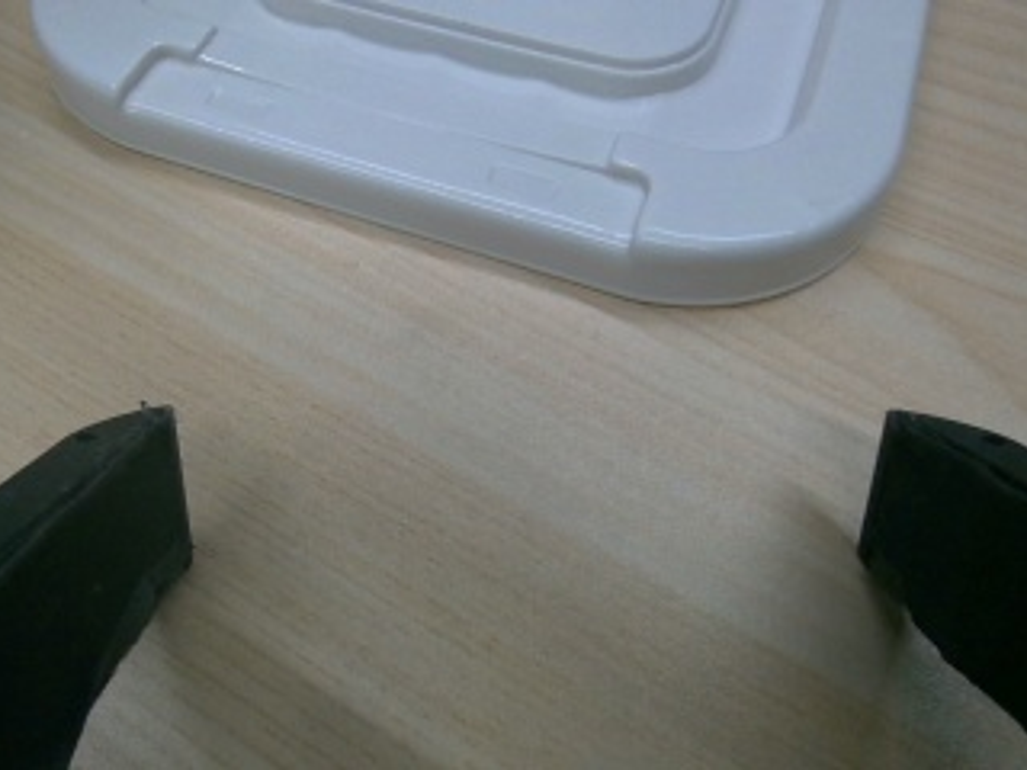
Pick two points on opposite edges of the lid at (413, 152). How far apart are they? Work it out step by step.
Actual size ≈ 13.1 cm
Opposite edges: (146, 152), (900, 152)
Size in pixels = 900 − 146 = 754 px
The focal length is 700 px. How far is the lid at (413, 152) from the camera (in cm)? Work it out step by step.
Depth = focal length × actual size / size in pixels = 700 × 13.1 / 754 = 12.2 cm
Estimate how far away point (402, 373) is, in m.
0.109
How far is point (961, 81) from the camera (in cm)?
14.0
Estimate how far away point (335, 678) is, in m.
0.089
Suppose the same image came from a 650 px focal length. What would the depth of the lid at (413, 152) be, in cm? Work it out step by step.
Depth = focal length × actual size / size in pixels = 650 × 13.1 / 754 = 11.3 cm
